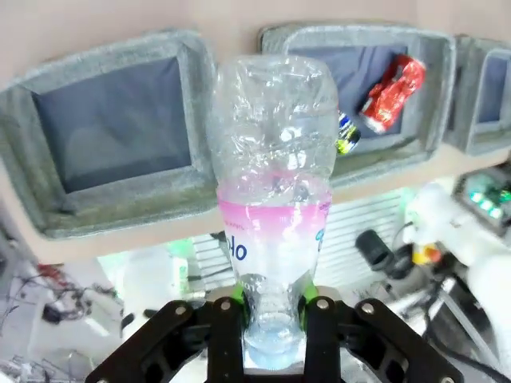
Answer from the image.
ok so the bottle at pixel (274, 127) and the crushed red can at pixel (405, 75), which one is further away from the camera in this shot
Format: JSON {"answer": "crushed red can"}
